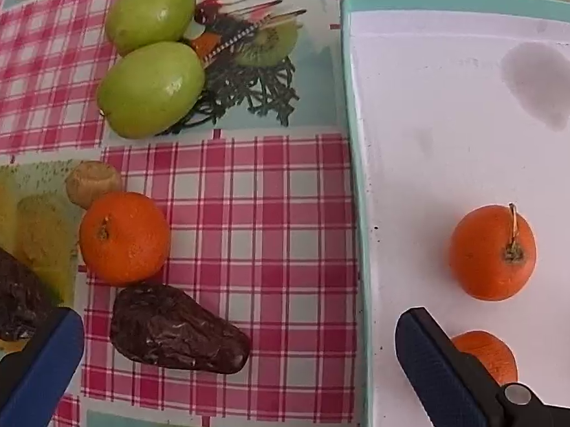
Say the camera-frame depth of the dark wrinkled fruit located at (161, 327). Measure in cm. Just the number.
13.6

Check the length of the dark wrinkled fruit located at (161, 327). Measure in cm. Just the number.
5.3

